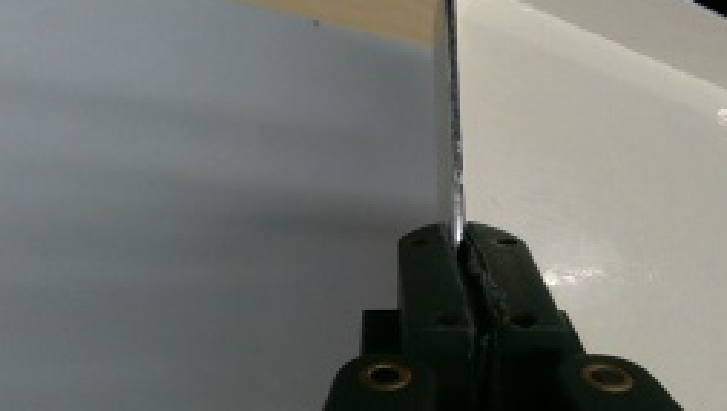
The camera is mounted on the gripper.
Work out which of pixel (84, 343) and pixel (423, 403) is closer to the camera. Pixel (423, 403)
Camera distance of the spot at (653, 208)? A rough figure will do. 18 cm
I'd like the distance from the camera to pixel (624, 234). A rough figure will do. 17 cm
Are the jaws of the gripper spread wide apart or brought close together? Brought close together
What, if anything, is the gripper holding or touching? The gripper appears to be holding a thin, upright object with a shiny, silvery edge.
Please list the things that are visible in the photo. The photo shows a black gripper, a thin upright object with a shiny edge, a glossy cream surface, a grey surface and a patch of tan surface.
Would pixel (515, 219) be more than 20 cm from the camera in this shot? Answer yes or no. No
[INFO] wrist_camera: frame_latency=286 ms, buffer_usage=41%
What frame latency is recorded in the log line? 286 ms
